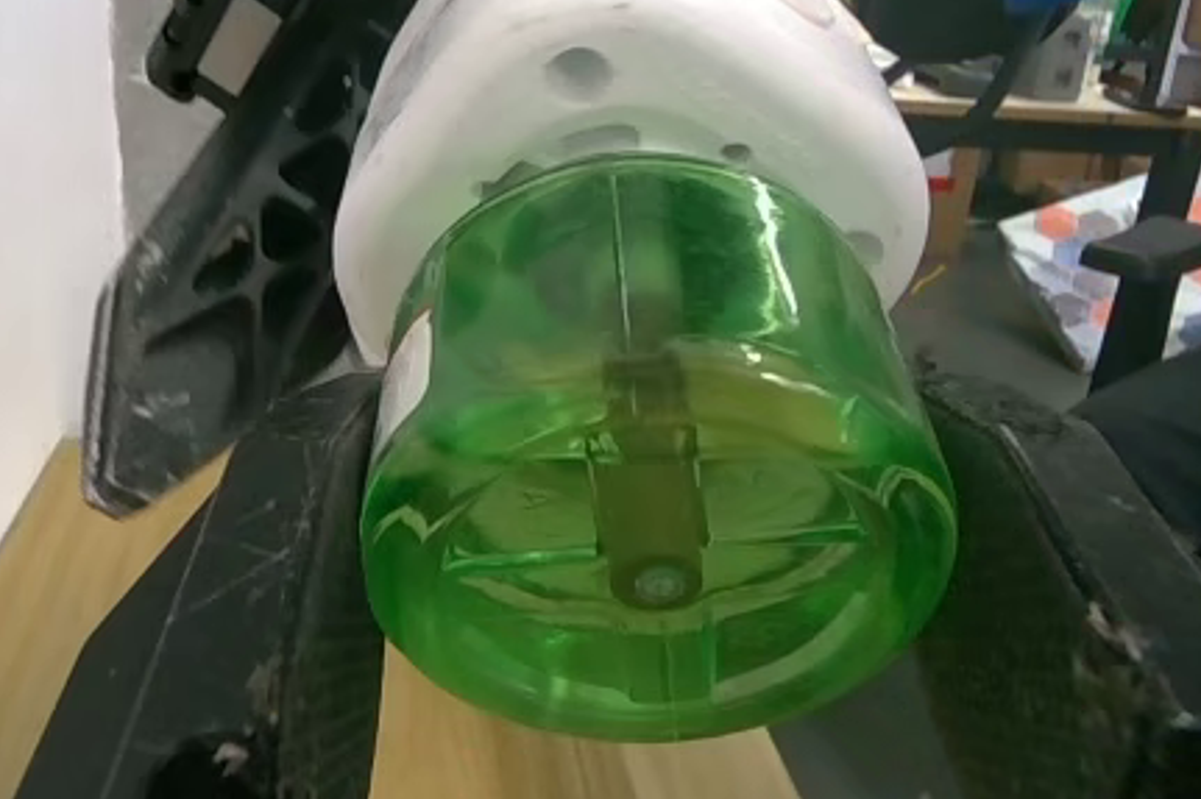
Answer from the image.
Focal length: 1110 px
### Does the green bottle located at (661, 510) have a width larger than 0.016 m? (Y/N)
Y

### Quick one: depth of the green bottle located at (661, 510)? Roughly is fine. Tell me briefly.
Along the camera's viewing axis, the green bottle located at (661, 510) is 7 cm out.

